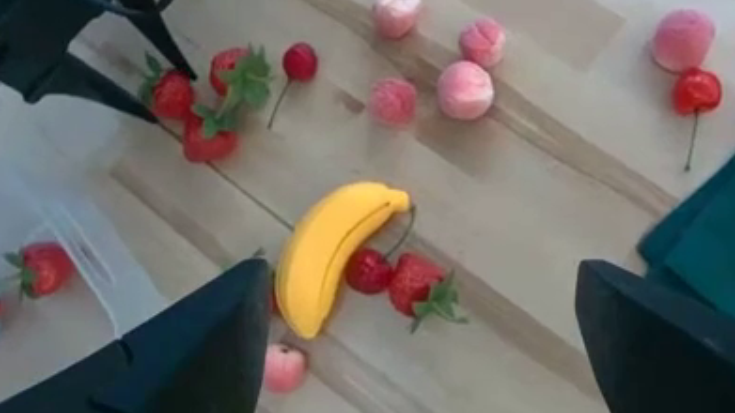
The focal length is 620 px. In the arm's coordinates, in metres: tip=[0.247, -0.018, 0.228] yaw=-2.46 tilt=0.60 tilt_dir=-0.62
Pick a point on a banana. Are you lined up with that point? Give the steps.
Banana: pixel (344, 218)
Going straight down, the gripper lands at: (483, 306)
Offset right in the picture: about -0.072 m
Offset up in the picture: about 0.047 m
Picture right, in the arm's axes = (cos(yaw), sin(yaw)) = (cos(-2.46), sin(-2.46)) = (-0.777, -0.630)
Picture up, in the arm's axes = (-sin(yaw), cos(yaw)) = (0.630, -0.777)
Move = offset right * picture right + offset up * picture up = -0.072 * (-0.777, -0.630) + 0.047 * (0.630, -0.777) = (0.086, 0.009) m
Target = tip + move = (0.247, -0.018) + (0.086, 0.009) = (0.333, -0.009) m
Length of the move = sqrt(0.086^2 + 0.009^2) = 0.086 m
Lined up (within 0.02 m)? 0.086 >= 0.02, so no
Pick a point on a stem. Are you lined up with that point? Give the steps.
Stem: pixel (399, 241)
Going straight down, the gripper lands at: (483, 306)
Offset right in the picture: about -0.047 m
Offset up in the picture: about 0.037 m
Picture right, in the arm's axes = (cos(yaw), sin(yaw)) = (cos(-2.46), sin(-2.46)) = (-0.777, -0.630)
Picture up, in the arm's axes = (-sin(yaw), cos(yaw)) = (0.630, -0.777)
Move = offset right * picture right + offset up * picture up = -0.047 * (-0.777, -0.630) + 0.037 * (0.630, -0.777) = (0.060, 0.001) m
Target = tip + move = (0.247, -0.018) + (0.060, 0.001) = (0.307, -0.017) m
Length of the move = sqrt(0.060^2 + 0.001^2) = 0.060 m
Lined up (within 0.02 m)? 0.060 >= 0.02, so no
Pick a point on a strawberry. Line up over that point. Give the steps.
Strawberry: pixel (371, 271)
Going straight down, the gripper lands at: (483, 306)
Offset right in the picture: about -0.059 m
Offset up in the picture: about 0.018 m
Picture right, in the arm's axes = (cos(yaw), sin(yaw)) = (cos(-2.46), sin(-2.46)) = (-0.777, -0.630)
Picture up, in the arm's axes = (-sin(yaw), cos(yaw)) = (0.630, -0.777)
Move = offset right * picture right + offset up * picture up = -0.059 * (-0.777, -0.630) + 0.018 * (0.630, -0.777) = (0.057, 0.023) m
Target = tip + move = (0.247, -0.018) + (0.057, 0.023) = (0.304, 0.005) m
Length of the move = sqrt(0.057^2 + 0.023^2) = 0.061 m
Lined up already (within 0.02 m)? 0.061 >= 0.02, so no
